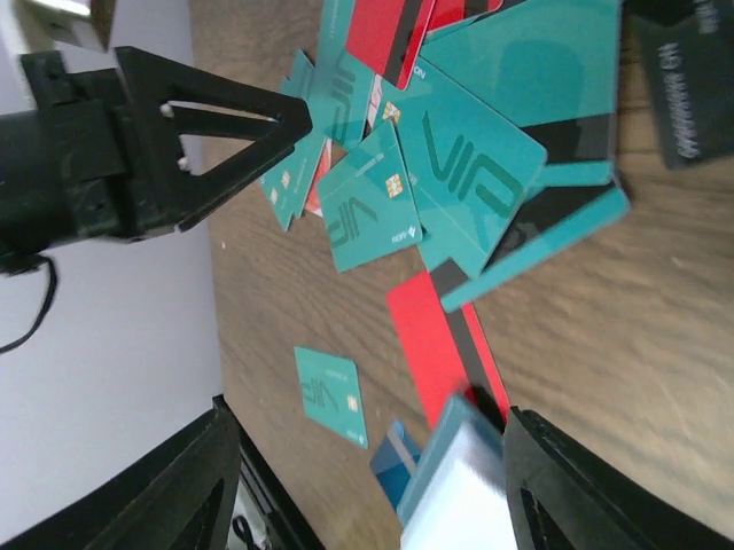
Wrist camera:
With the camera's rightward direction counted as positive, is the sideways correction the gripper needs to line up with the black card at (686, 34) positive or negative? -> positive
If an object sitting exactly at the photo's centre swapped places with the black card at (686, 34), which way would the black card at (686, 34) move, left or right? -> left
